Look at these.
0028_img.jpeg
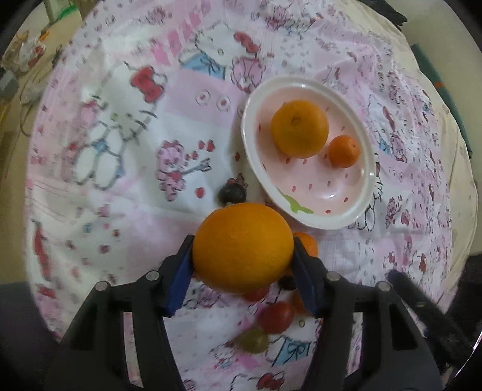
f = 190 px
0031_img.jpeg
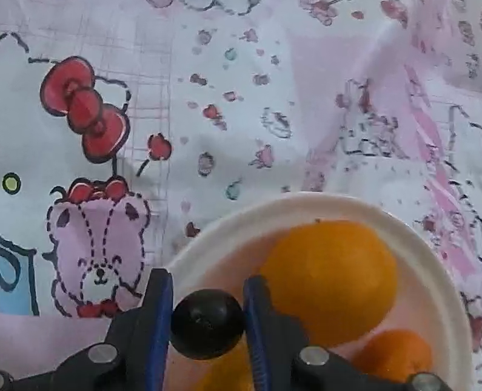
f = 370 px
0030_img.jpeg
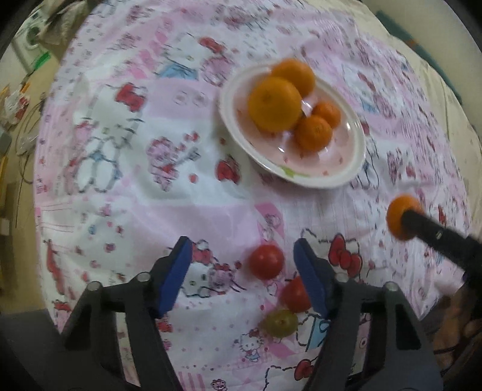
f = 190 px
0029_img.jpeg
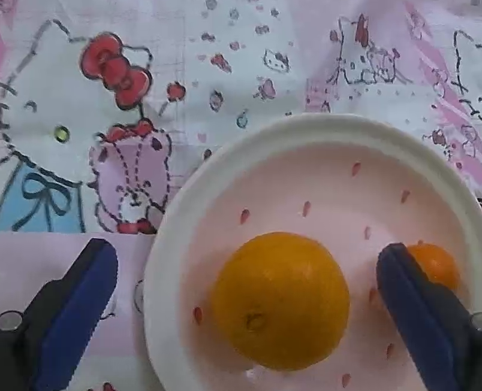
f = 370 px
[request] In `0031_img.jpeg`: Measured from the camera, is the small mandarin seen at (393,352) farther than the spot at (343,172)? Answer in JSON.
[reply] {"value": false}
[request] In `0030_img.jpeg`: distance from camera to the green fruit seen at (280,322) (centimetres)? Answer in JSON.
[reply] {"value_cm": 13.0}
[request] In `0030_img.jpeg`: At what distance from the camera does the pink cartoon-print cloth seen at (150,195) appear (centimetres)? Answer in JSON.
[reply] {"value_cm": 15.3}
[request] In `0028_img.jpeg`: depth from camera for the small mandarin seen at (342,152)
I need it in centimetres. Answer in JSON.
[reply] {"value_cm": 20.1}
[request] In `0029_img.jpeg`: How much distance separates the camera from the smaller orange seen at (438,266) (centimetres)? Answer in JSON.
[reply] {"value_cm": 17.2}
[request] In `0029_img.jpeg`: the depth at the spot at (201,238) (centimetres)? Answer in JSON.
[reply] {"value_cm": 18.2}
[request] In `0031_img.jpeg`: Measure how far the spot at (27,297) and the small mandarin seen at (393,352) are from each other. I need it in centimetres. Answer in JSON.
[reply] {"value_cm": 16.7}
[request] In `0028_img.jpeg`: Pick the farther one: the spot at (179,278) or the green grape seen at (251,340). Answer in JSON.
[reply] {"value": "green grape seen at (251,340)"}
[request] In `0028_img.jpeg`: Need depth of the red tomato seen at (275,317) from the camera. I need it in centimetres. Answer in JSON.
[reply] {"value_cm": 15.2}
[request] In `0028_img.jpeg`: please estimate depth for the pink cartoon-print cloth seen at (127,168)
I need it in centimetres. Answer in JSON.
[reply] {"value_cm": 13.8}
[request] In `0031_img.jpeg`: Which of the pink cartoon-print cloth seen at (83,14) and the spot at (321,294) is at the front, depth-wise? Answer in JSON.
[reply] {"value": "spot at (321,294)"}
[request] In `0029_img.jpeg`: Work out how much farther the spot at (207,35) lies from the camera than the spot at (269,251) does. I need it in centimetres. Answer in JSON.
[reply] {"value_cm": 6.3}
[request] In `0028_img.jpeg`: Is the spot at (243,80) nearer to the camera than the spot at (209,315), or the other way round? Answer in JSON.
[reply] {"value": "spot at (209,315)"}
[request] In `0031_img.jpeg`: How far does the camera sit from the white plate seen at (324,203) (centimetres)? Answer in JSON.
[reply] {"value_cm": 17.8}
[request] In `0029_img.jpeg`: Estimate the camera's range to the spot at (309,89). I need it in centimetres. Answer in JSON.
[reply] {"value_cm": 21.2}
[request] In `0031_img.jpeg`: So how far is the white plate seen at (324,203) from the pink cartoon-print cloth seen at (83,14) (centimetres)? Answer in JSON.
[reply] {"value_cm": 16.2}
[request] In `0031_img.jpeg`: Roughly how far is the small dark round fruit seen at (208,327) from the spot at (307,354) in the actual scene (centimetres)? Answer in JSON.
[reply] {"value_cm": 3.7}
